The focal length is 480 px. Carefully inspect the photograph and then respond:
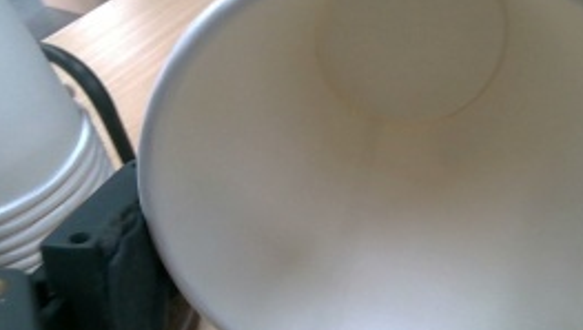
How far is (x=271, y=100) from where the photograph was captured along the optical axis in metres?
0.10

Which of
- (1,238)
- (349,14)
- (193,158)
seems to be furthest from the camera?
(1,238)

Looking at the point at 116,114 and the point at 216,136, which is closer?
the point at 216,136

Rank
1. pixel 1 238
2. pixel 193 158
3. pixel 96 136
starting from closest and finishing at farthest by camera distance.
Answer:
pixel 193 158, pixel 1 238, pixel 96 136

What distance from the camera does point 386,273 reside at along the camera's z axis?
0.302ft

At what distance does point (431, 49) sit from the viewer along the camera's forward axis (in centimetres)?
11.0

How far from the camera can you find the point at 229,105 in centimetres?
8.2

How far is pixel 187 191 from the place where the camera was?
0.08 metres

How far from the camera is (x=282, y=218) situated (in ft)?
0.31

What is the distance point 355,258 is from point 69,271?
0.168ft

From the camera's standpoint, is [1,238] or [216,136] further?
[1,238]

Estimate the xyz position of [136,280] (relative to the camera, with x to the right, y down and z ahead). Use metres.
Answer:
(-0.023, 0.017, 0.074)

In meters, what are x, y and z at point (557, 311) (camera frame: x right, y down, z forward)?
(0.041, 0.023, 0.072)

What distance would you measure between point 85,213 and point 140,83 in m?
0.35

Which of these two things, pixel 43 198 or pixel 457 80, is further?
pixel 43 198

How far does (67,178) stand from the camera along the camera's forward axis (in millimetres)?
167

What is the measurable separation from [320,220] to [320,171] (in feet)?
0.04

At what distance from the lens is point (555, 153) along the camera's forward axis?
0.08m

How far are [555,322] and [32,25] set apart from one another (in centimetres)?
231.0

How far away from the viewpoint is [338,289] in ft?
0.30

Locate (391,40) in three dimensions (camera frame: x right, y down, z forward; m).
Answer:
(0.024, -0.029, 0.113)

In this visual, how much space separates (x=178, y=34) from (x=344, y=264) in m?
0.41
